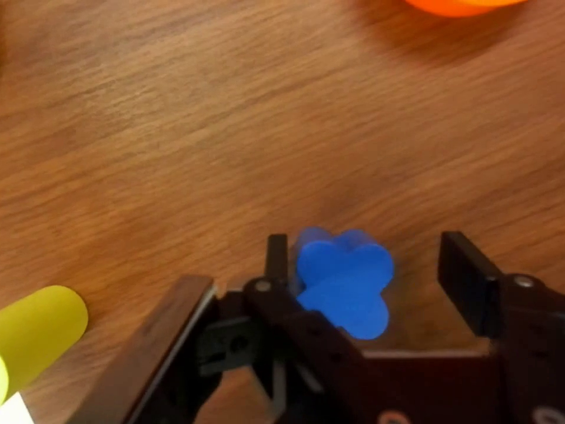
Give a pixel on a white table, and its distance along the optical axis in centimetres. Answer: This image doesn't seem to have a white table in it.
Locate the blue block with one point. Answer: [348, 288]
